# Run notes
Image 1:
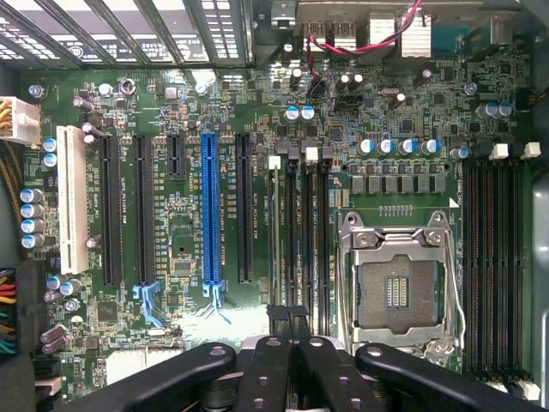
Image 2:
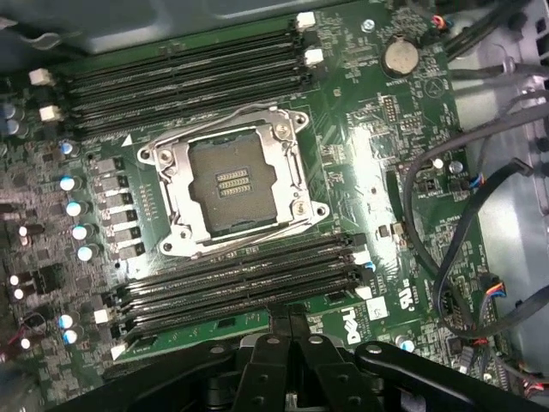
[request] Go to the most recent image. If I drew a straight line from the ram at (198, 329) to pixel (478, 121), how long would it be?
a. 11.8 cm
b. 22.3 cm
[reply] b. 22.3 cm
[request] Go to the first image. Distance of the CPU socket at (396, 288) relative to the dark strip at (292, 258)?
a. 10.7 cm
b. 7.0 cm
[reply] b. 7.0 cm
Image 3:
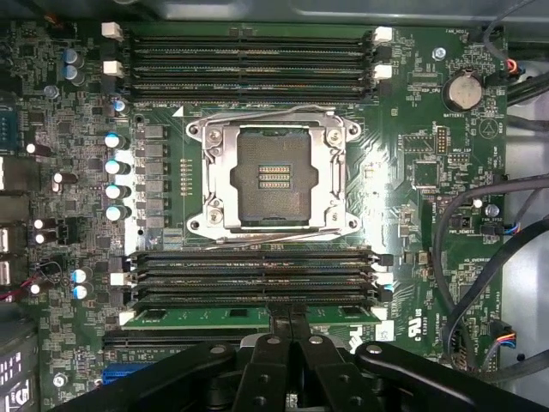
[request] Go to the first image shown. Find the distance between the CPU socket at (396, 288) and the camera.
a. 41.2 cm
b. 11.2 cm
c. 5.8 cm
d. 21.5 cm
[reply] d. 21.5 cm
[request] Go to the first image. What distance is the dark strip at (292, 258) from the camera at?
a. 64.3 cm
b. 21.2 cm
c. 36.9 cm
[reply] b. 21.2 cm
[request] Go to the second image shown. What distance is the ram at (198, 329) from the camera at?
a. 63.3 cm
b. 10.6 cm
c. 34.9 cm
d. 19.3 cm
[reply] d. 19.3 cm
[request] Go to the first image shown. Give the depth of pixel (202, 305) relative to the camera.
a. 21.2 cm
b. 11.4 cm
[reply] a. 21.2 cm
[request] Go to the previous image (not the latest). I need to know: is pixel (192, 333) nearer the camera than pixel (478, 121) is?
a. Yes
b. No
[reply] a. Yes
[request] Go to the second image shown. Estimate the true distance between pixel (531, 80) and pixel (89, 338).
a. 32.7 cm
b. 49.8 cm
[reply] a. 32.7 cm
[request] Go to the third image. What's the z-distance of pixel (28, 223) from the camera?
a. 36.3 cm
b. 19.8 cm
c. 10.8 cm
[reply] b. 19.8 cm
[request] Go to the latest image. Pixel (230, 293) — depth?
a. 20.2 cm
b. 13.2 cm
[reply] a. 20.2 cm
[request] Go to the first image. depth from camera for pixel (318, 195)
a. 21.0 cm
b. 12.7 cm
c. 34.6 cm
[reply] a. 21.0 cm
